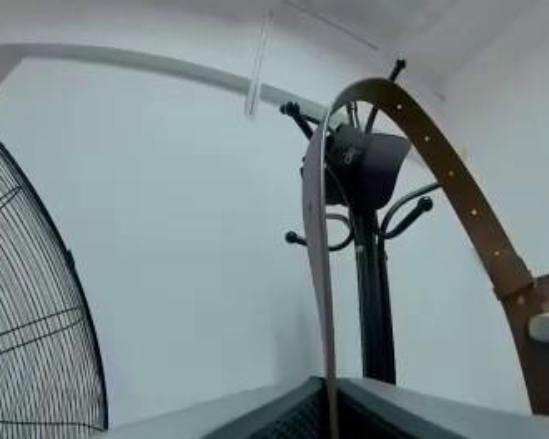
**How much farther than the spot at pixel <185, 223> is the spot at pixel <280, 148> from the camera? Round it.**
23 centimeters.

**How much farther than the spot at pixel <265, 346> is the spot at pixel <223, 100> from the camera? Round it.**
34 centimeters.

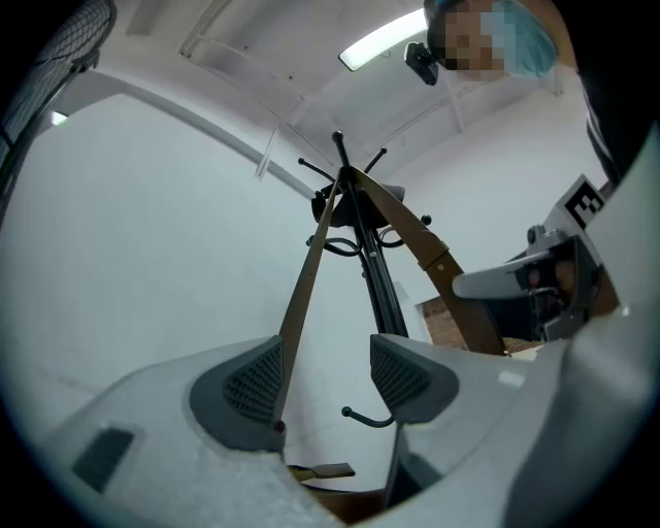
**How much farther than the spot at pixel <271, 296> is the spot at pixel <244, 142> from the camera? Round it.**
16 centimeters.

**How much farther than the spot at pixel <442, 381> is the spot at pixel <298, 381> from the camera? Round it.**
39 centimeters.

